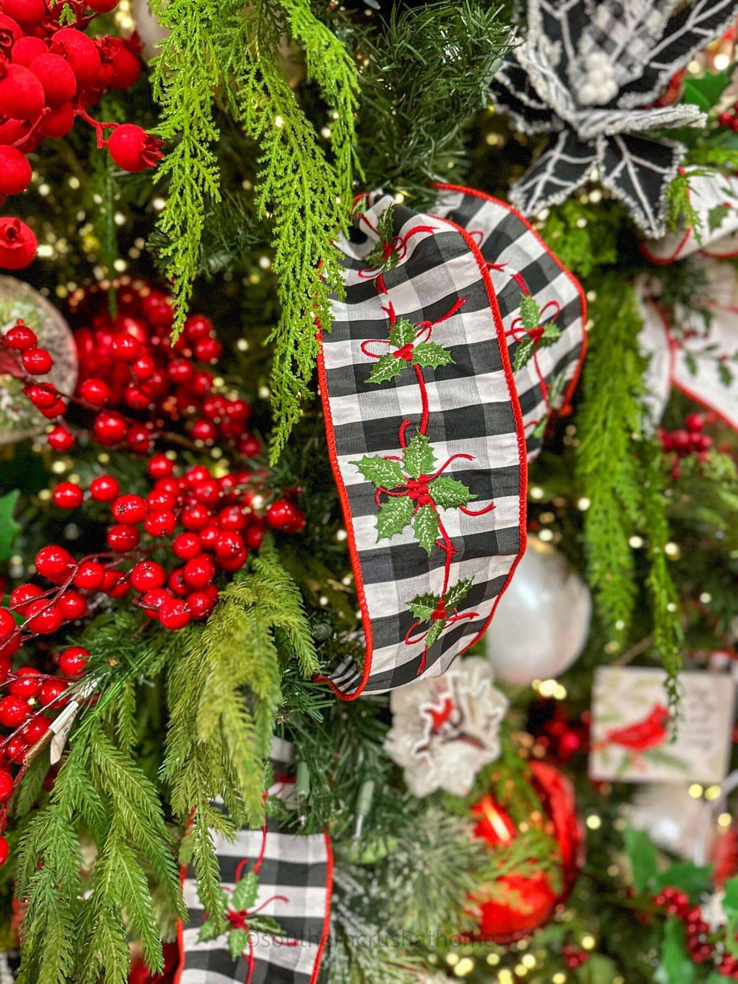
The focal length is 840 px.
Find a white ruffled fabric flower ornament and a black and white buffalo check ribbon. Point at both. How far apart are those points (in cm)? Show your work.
White ruffled fabric flower ornament: at (447, 727), depth ≈ 57.8 cm
Black and white buffalo check ribbon: at (437, 420), depth ≈ 42.0 cm
Gap across the image ≈ 19.8 cm
Depth gap = 57.8 − 42.0 = 15.8 cm
Distance = √(gap across the image² + depth gap²) = √(19.8² + 15.8²) = 25.3 cm
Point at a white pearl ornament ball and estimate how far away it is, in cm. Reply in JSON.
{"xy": [538, 617], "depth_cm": 60.3}
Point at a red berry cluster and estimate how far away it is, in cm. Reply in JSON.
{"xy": [690, 925], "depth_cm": 65.6}
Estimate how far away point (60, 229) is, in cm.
55.5
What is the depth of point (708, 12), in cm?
48.9
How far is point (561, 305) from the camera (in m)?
0.474
